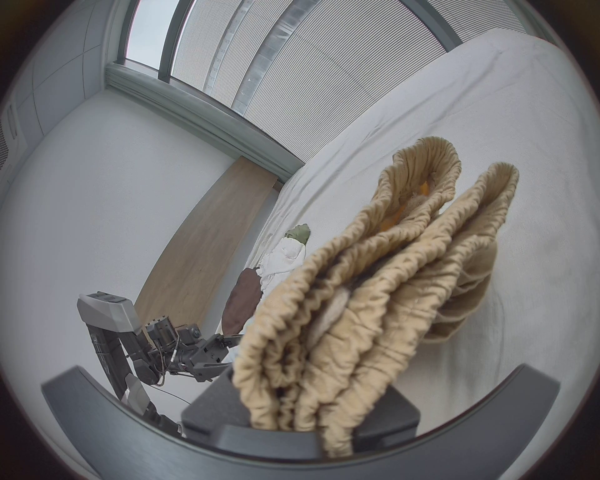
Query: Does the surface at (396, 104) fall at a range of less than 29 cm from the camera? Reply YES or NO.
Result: NO
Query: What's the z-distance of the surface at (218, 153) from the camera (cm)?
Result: Roughly 123 cm
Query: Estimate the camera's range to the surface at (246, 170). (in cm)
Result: Roughly 126 cm
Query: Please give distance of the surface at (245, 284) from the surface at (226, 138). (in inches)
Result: Roughly 46 in
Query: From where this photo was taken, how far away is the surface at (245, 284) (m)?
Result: Roughly 0.59 m
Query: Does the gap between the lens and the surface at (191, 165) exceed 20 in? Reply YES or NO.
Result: YES
